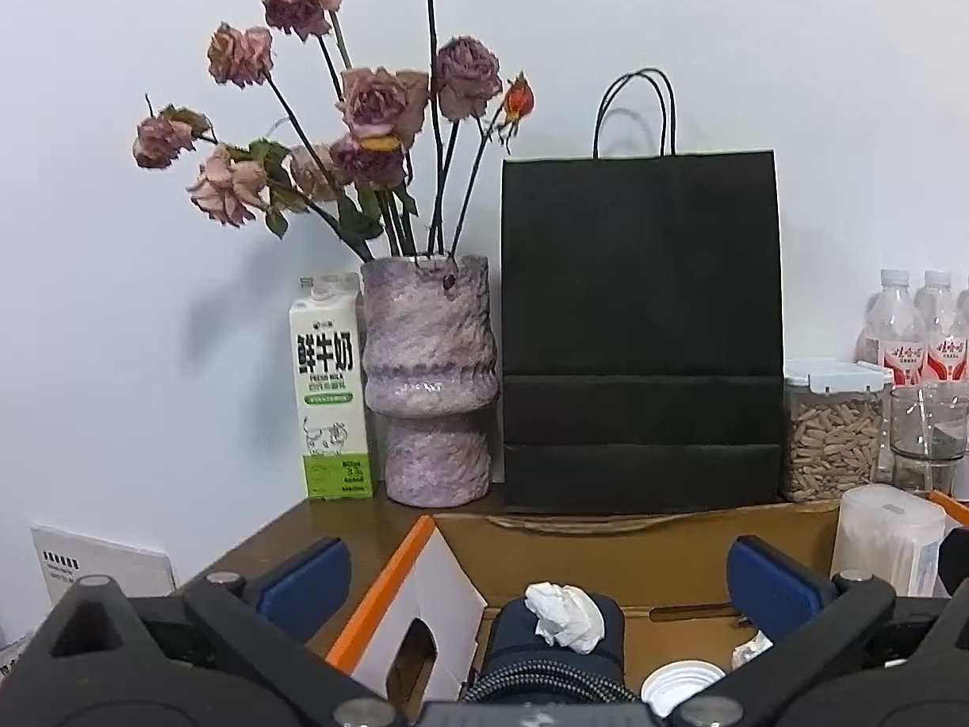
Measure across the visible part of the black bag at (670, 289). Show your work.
Physical size ≈ 25.4 cm
Opposite edges: (502, 293), (780, 288)
Apparent size = sqrt((780 - 502)^2 + (293 - 288)^2) = 278 px
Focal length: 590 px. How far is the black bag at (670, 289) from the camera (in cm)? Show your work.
Distance from the camera = focal length * physical size / apparent size = 590 * 25.4 / 278 = 53.9 cm
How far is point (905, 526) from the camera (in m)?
0.267
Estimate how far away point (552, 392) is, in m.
0.545
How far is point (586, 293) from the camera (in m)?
0.531
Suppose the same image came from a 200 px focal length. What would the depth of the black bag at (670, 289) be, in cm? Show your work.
Distance from the camera = focal length * physical size / apparent size = 200 * 25.4 / 278 = 18.3 cm
